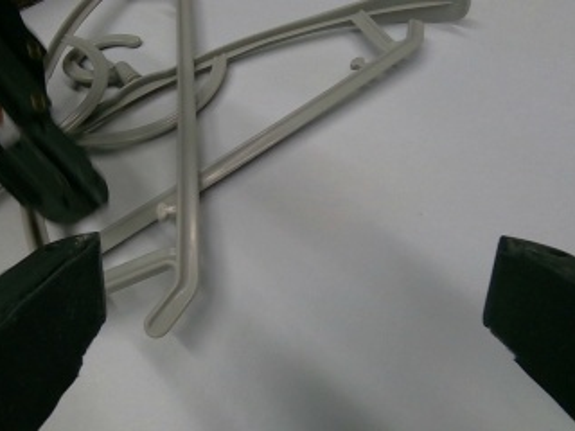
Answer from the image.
1. How far does the camera sit from the spot at (342,146)? Reply in plain English.
In this image, the depth of the spot at (342,146) is roughly 0.225 m.
2. how far the spot at (133,370) from the spot at (141,324)
Reply in plain English.
distance from the spot at (133,370) to the spot at (141,324) is roughly 0.020 m
3. Would the spot at (141,324) be farther from the viewpoint than the spot at (507,38)?
No.
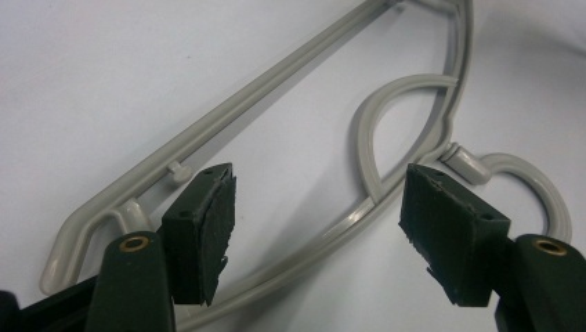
4. How far does the camera sit from the spot at (289,170)? Reply in plain English.
In this image, the depth of the spot at (289,170) is roughly 0.156 m.
5. how far the spot at (307,141) from the spot at (271,298)
Reply in plain English.
distance from the spot at (307,141) to the spot at (271,298) is roughly 0.083 m
